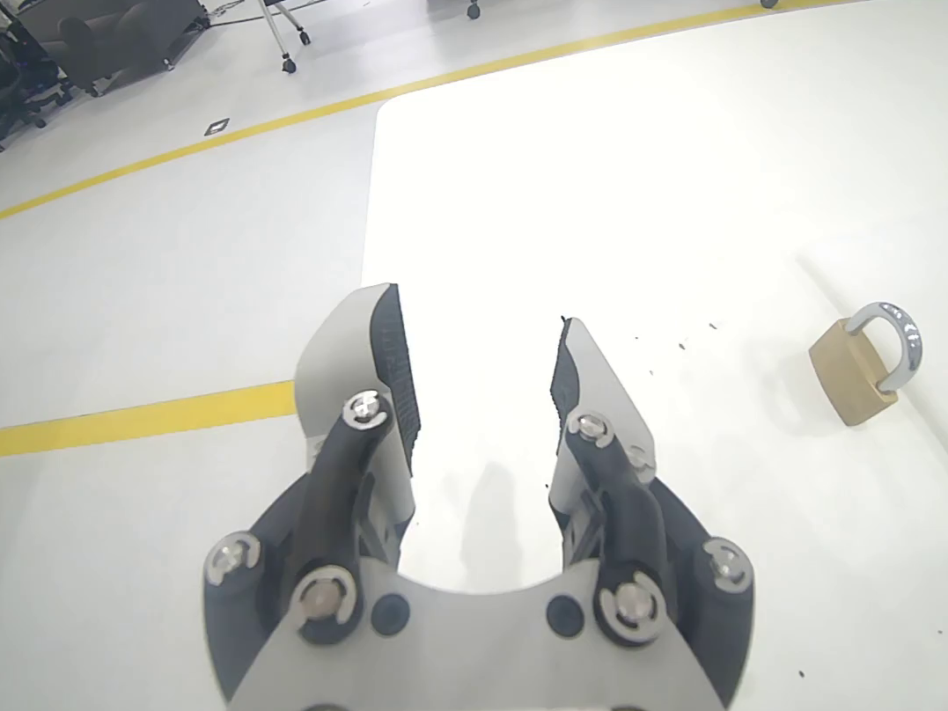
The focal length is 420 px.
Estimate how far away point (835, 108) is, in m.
0.323
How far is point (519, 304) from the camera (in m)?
0.283
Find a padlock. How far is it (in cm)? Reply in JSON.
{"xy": [846, 384], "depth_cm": 19.8}
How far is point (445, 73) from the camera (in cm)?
188.5
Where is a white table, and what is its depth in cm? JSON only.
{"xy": [641, 172], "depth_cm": 32.6}
